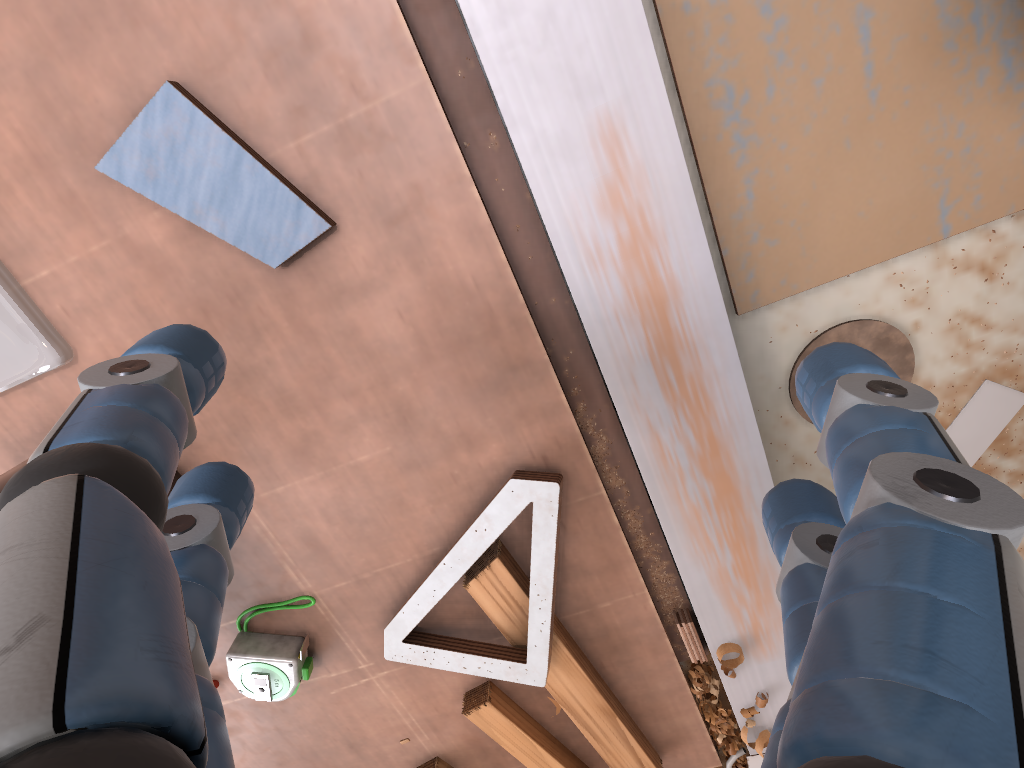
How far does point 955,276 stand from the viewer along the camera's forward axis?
425 millimetres

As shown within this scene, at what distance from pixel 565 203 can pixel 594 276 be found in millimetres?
55

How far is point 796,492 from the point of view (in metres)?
0.13

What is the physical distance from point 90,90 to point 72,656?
1.499 ft

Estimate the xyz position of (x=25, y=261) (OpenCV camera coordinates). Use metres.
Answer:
(-0.367, -0.092, 0.414)

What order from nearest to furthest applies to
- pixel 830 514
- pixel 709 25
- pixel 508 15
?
1. pixel 830 514
2. pixel 508 15
3. pixel 709 25

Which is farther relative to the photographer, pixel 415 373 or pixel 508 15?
pixel 415 373

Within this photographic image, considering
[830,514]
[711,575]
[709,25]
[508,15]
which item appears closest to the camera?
[830,514]

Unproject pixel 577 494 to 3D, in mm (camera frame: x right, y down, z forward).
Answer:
(59, 99, 493)

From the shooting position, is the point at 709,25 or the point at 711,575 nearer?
the point at 709,25

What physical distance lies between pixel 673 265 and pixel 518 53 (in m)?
0.17

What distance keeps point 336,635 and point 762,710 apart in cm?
45.7

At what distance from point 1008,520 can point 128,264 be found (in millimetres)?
503

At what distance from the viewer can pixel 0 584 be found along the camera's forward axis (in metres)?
0.05

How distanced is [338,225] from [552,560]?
12.68 inches

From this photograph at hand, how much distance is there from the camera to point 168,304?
0.43 metres

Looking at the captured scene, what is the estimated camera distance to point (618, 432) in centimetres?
48.0

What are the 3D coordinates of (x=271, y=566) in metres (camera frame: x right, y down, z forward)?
(-0.235, 0.178, 0.536)

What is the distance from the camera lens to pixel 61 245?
0.41 meters

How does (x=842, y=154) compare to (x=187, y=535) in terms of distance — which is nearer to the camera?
(x=187, y=535)

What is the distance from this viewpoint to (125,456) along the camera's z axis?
0.08m

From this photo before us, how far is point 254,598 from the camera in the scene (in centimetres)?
55.4

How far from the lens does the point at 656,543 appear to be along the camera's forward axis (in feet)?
1.74
